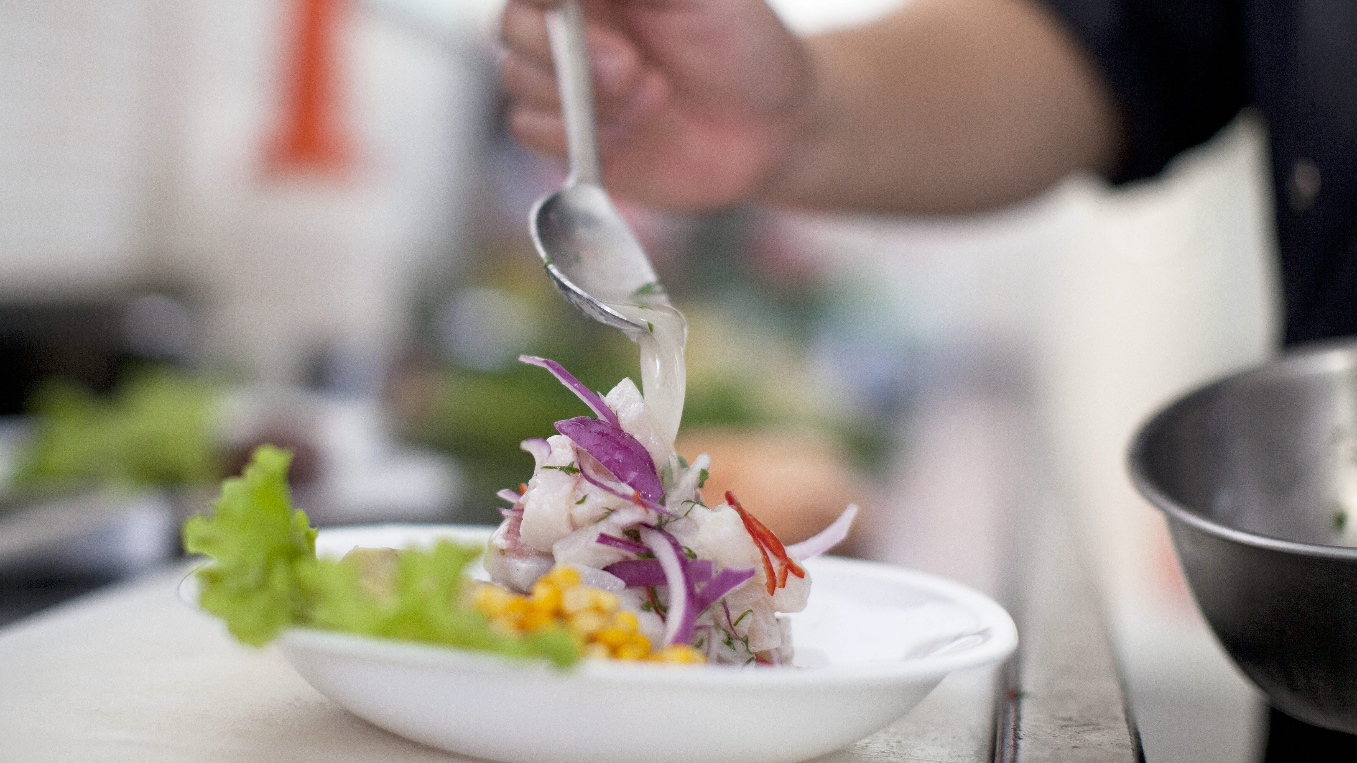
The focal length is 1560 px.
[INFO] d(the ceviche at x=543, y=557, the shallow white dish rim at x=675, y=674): 4 inches
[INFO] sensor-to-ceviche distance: 18 inches
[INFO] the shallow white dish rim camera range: 15 inches
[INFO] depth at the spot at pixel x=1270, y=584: 17 inches
